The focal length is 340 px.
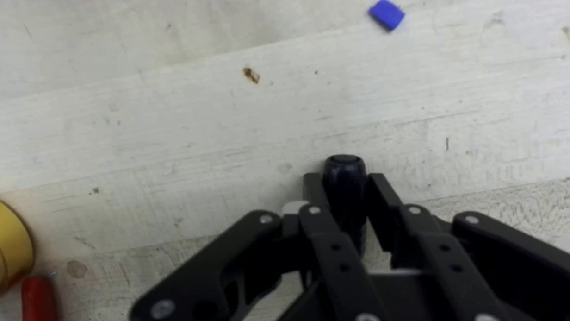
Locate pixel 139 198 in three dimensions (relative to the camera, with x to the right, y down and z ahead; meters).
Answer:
(-0.078, 0.020, 0.182)

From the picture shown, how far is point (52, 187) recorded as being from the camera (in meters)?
0.182

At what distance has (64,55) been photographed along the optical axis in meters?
0.160

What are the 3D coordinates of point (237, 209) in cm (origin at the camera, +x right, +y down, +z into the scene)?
(-2.6, 2.6, 18.2)

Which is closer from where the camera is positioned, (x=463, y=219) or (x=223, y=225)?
(x=463, y=219)

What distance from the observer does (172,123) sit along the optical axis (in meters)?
0.169

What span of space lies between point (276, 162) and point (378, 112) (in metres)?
0.056

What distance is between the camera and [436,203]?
0.177m

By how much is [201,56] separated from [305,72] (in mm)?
49

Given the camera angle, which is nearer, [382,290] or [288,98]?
[382,290]

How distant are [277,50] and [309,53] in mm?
15

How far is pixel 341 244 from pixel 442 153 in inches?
3.81

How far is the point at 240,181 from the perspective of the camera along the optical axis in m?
0.177

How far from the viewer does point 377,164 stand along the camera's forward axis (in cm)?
17.1

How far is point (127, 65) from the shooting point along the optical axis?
0.161 meters

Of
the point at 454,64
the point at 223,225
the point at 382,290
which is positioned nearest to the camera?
the point at 382,290

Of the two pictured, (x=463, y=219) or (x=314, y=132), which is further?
(x=314, y=132)

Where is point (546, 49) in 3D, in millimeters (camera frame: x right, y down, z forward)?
(117, -50, 152)

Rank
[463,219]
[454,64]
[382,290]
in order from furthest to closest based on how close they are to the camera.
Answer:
[454,64] → [463,219] → [382,290]

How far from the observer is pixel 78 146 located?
17.4 centimetres

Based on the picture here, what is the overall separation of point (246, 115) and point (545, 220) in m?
0.164

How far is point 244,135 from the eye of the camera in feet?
0.555
